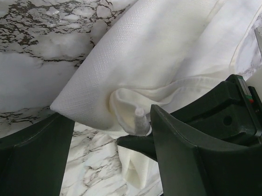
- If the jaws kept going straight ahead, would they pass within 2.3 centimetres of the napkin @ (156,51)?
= No.
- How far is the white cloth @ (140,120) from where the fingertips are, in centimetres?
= 2.5
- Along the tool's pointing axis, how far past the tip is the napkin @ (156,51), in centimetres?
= 5.5
